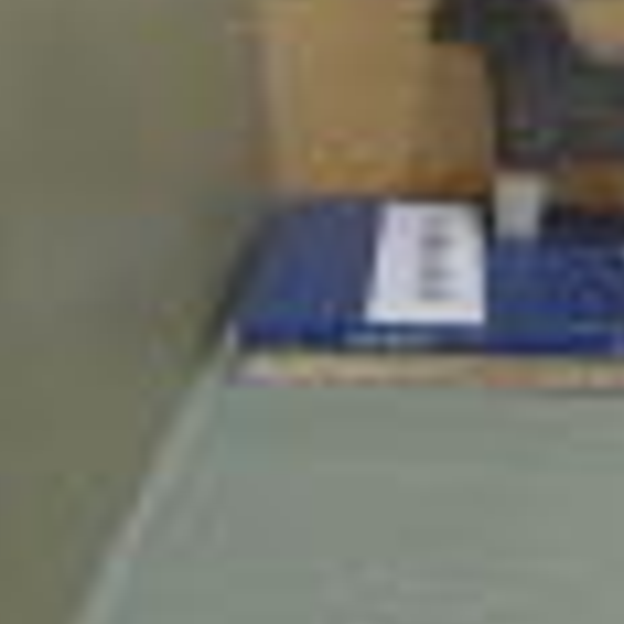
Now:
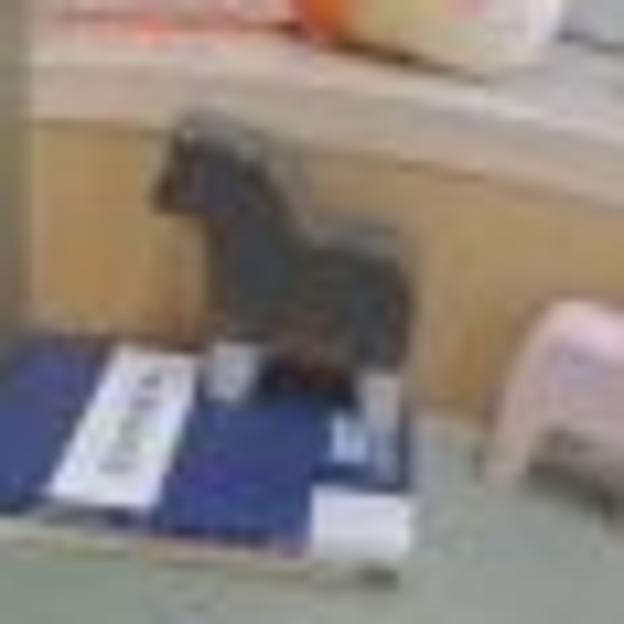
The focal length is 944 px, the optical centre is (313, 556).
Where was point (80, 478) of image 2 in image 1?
[397, 305]
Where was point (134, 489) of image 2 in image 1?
[460, 309]
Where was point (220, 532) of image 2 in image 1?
[558, 344]
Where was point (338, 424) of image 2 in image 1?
out of view
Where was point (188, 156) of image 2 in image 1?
out of view
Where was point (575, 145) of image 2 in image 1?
out of view
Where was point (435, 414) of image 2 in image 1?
out of view
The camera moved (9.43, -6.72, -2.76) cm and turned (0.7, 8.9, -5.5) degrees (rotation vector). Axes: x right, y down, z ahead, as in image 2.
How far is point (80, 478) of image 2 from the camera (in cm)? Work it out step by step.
Same point in image 1: (397, 305)
Lens distortion: too large to triangulate
Depth by eye ≈ 44.2 cm
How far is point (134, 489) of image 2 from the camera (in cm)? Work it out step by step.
Same point in image 1: (460, 309)
Lens distortion: too large to triangulate
Depth by eye ≈ 43.9 cm
